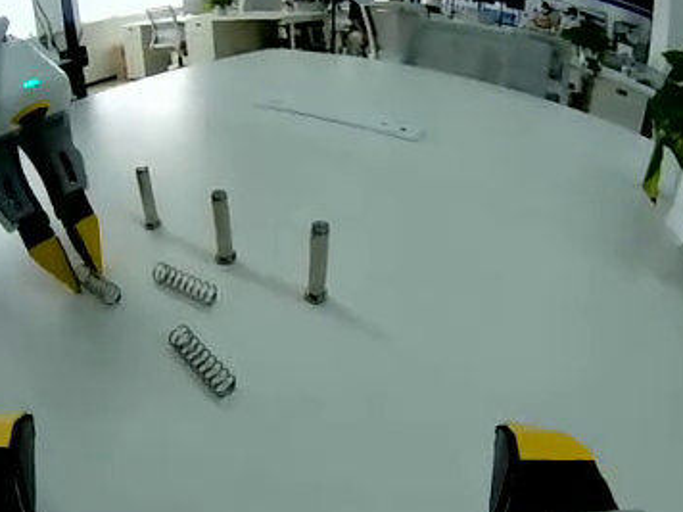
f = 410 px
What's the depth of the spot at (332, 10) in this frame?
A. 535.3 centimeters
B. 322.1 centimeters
B
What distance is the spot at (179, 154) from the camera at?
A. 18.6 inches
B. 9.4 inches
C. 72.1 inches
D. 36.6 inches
A
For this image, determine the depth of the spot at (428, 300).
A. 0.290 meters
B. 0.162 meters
A
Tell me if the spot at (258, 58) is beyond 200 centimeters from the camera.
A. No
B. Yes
A
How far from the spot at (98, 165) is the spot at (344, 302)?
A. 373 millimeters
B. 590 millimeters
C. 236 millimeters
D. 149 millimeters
A
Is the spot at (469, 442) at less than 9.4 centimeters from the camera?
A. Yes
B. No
B
